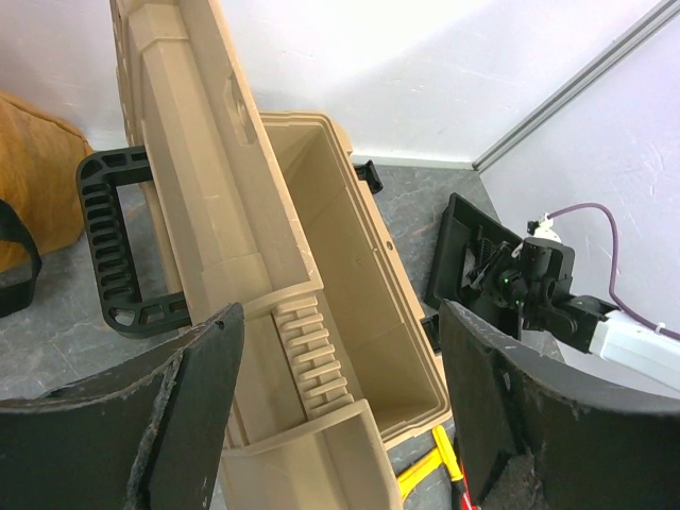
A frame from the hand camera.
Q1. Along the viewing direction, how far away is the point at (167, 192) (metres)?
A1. roughly 0.258m

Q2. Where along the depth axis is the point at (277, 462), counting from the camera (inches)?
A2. roughly 6.8in

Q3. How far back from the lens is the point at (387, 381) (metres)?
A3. roughly 0.567m

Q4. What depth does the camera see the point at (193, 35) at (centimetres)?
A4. roughly 24.1cm

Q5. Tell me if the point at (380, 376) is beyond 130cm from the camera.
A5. no

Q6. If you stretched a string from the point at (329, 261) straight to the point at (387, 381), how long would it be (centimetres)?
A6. roughly 19.5cm

